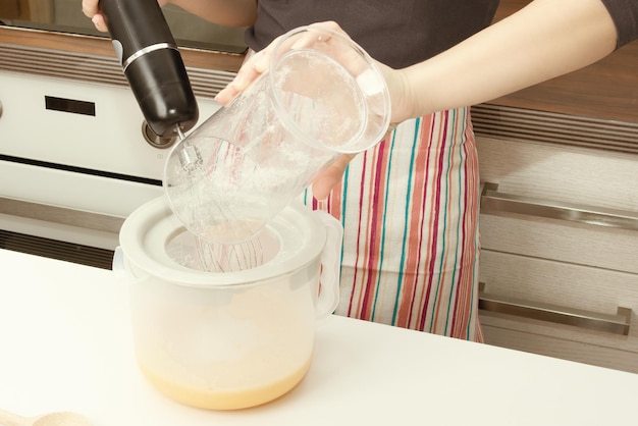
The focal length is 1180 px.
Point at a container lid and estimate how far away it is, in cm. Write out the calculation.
Location: (174, 248)
Opposite edges: (121, 246), (323, 246)
Apparent span = 323 - 121 = 202 px
Actual span: about 15.7 cm
Distance = focal length * actual span / apparent span = 1180 * 15.7 / 202 = 91.7 cm
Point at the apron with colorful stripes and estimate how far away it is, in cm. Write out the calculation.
Location: (413, 228)
Opposite edges: (407, 326), (419, 118)
Apparent span = sqrt((419 - 407)^2 + (326 - 118)^2) = 208 px
Actual span: about 23.0 cm
Distance = focal length * actual span / apparent span = 1180 * 23.0 / 208 = 130.5 cm
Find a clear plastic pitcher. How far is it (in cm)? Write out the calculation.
Location: (277, 135)
Opposite edges: (181, 220), (367, 55)
Apparent span = sqrt((367 - 181)^2 + (220 - 55)^2) = 249 px
Actual span: about 18.7 cm
Distance = focal length * actual span / apparent span = 1180 * 18.7 / 249 = 88.6 cm
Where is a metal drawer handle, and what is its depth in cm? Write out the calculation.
Location: (556, 313)
Opposite edges: (479, 301), (628, 325)
Apparent span = sqrt((628 - 479)^2 + (325 - 301)^2) = 151 px
Actual span: about 20.1 cm
Distance = focal length * actual span / apparent span = 1180 * 20.1 / 151 = 157.1 cm
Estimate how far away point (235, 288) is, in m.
0.861
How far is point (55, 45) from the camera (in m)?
1.564
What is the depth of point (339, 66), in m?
0.887
